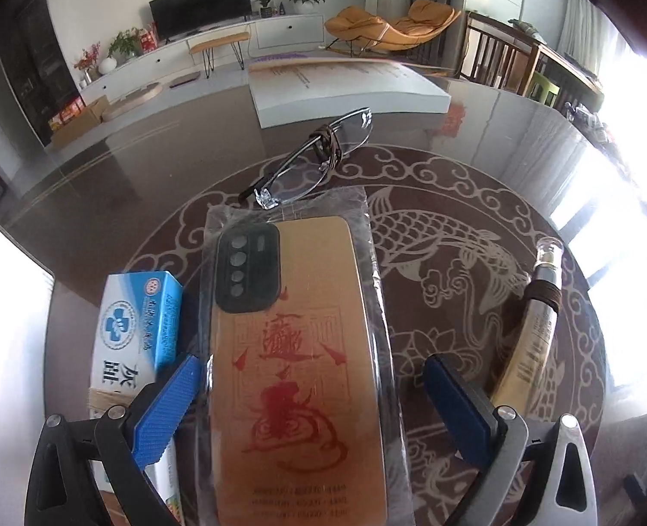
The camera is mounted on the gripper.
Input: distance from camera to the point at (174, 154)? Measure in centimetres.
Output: Approximately 20.7 cm.
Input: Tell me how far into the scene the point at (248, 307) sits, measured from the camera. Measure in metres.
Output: Close to 0.118 m.
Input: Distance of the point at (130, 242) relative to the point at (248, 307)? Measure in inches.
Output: 4.6 in
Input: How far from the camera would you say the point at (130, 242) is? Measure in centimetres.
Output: 15.6 cm or so.
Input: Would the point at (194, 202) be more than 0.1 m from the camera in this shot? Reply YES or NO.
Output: YES
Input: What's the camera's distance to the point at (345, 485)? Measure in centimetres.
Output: Around 7.9 cm.
